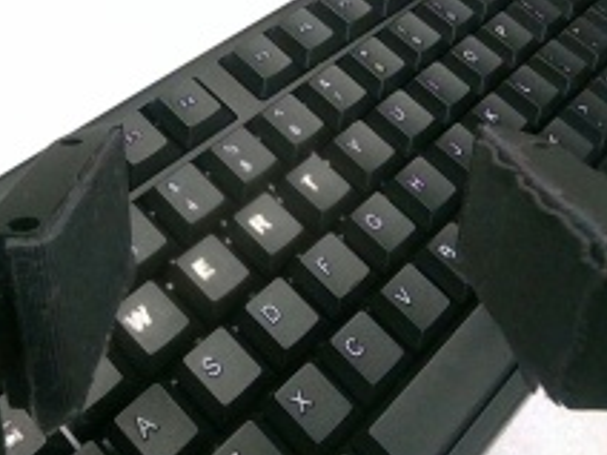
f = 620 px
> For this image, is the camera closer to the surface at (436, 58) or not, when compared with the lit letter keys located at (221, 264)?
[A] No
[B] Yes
[A] No
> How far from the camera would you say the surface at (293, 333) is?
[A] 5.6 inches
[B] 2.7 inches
[A] 5.6 inches
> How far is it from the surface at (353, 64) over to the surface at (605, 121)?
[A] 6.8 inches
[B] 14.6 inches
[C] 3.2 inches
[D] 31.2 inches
[C] 3.2 inches
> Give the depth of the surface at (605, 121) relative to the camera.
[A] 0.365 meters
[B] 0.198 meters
[B] 0.198 meters
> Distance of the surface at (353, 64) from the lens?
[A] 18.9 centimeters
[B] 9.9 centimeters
[A] 18.9 centimeters
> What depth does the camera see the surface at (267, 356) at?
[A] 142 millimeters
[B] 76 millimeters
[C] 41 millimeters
[A] 142 millimeters
